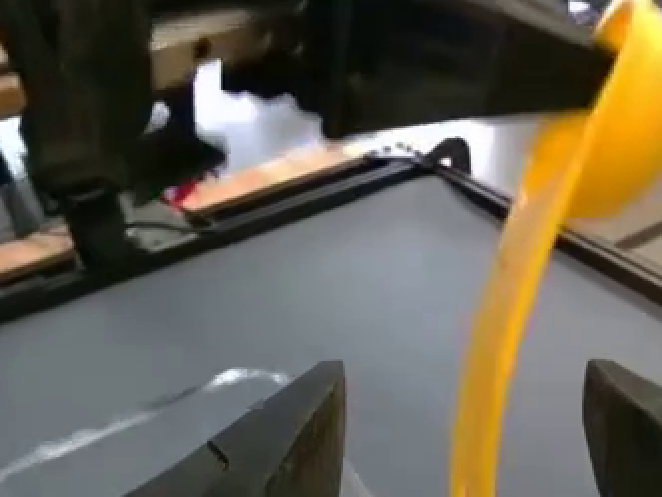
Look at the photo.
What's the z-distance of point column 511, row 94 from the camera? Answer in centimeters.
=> 15.8
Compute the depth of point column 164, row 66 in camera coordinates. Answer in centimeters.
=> 14.4
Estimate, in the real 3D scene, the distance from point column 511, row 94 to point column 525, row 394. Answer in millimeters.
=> 345
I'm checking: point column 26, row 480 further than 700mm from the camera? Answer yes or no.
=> No
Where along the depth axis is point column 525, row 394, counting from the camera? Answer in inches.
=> 18.0
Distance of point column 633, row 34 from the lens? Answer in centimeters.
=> 13.8
